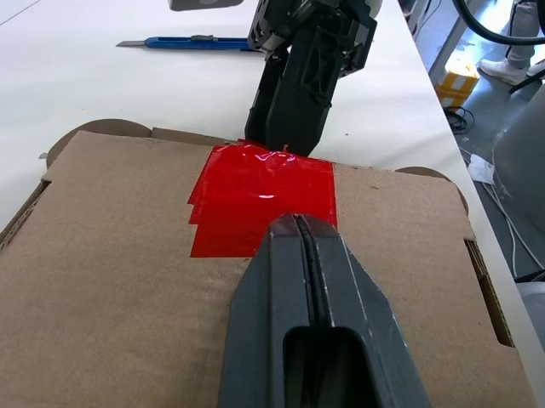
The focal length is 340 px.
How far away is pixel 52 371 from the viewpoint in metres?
0.074

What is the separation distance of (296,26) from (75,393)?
16.3 centimetres

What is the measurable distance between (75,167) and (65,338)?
0.219 ft

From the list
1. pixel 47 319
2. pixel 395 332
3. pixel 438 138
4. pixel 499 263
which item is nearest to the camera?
pixel 395 332

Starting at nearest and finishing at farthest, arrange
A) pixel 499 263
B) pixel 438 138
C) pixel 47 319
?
1. pixel 47 319
2. pixel 499 263
3. pixel 438 138

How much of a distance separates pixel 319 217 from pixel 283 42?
0.103m

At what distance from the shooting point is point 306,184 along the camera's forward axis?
0.409 ft

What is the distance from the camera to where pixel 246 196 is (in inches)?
4.64

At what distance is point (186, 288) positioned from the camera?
0.091m

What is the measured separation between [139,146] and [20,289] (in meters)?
0.065

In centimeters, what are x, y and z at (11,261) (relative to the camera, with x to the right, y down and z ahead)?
(-7.3, 1.6, 9.3)

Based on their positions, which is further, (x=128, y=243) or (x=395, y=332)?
(x=128, y=243)

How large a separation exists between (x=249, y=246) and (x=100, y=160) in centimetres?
6.8

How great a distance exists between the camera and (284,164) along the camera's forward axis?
0.129m

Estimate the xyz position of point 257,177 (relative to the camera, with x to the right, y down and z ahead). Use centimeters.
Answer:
(-0.5, -1.1, 12.4)

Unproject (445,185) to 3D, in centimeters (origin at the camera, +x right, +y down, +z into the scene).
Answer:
(6.9, -0.8, 13.3)

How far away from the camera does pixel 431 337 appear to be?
0.091 meters

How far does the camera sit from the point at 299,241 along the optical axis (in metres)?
0.075

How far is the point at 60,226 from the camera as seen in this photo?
10.3cm

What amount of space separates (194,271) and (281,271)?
39mm

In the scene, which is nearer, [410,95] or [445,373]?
[445,373]

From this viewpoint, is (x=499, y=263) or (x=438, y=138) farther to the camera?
(x=438, y=138)

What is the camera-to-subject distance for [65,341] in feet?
0.259
